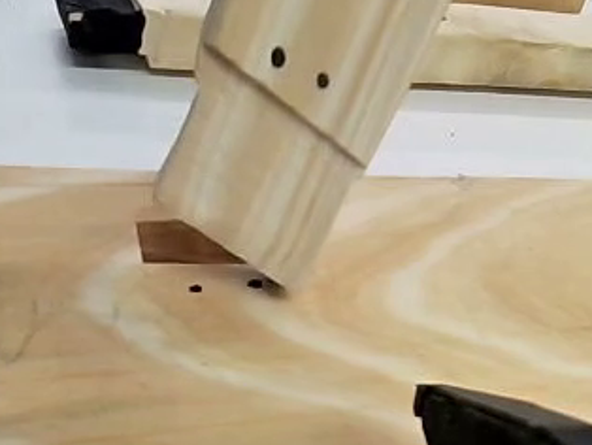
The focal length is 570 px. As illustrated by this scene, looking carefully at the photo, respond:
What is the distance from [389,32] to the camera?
0.12m

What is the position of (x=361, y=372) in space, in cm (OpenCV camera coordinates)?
(1.3, 3.0, 11.4)

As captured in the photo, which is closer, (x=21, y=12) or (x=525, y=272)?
(x=525, y=272)

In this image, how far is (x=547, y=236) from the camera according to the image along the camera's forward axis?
16.1 centimetres

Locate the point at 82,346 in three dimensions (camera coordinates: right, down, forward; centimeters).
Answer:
(-4.1, 2.3, 10.2)

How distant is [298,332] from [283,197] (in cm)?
2.8

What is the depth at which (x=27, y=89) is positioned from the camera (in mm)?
198

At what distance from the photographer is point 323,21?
0.11 m

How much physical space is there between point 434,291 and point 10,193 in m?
0.10

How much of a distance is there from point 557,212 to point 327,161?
82 mm

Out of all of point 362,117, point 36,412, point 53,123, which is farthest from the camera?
point 53,123

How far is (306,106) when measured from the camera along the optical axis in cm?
11.6

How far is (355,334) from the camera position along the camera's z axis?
0.398ft

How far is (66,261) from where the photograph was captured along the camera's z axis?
11.7cm

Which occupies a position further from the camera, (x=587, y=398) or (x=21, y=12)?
(x=21, y=12)

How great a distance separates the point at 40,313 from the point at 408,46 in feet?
0.28

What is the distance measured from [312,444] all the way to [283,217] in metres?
0.04

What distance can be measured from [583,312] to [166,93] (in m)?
0.15

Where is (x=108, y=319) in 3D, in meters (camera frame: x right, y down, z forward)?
(-0.037, 0.019, 0.108)

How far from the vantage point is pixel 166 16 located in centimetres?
21.7

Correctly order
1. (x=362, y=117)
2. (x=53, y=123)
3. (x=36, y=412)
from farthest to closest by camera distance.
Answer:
(x=53, y=123), (x=362, y=117), (x=36, y=412)

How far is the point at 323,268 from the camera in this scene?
13.4cm

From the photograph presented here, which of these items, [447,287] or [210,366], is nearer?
[210,366]
